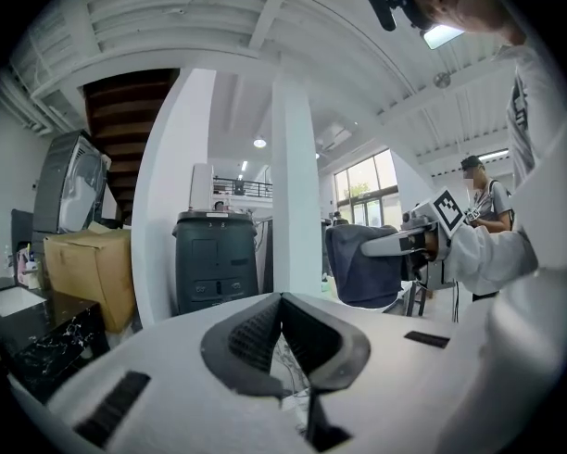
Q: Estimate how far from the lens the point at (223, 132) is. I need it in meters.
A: 3.927m.
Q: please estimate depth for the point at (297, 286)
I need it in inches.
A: 27.0in.
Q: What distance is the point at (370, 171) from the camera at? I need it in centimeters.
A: 532.6cm.
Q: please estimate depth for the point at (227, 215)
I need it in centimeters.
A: 80.3cm.
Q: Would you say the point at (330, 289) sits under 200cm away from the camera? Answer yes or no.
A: Yes.
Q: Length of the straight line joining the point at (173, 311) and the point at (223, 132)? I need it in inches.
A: 200.3in.
